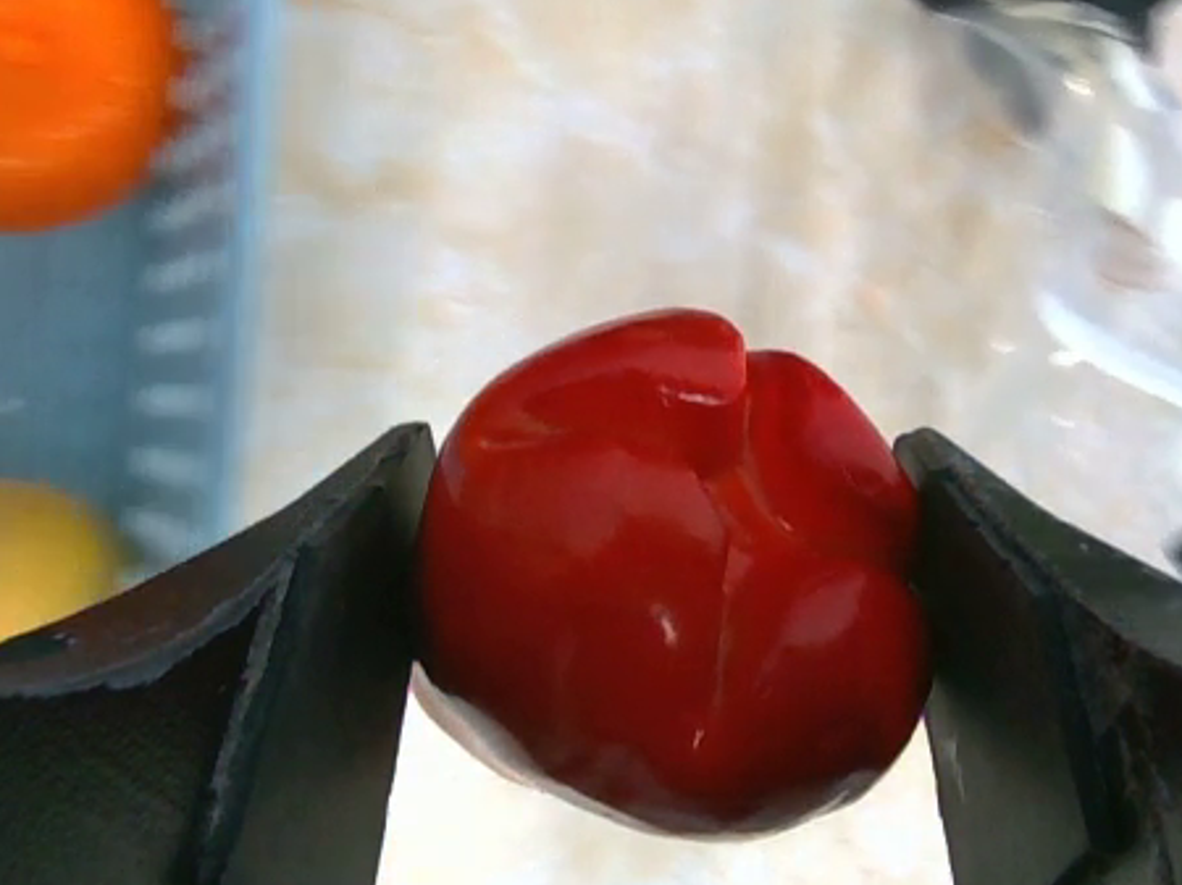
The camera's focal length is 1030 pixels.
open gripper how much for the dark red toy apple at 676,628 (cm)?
5.5cm.
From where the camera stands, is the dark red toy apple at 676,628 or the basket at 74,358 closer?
The dark red toy apple.
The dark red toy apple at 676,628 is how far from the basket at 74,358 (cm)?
22.2cm.
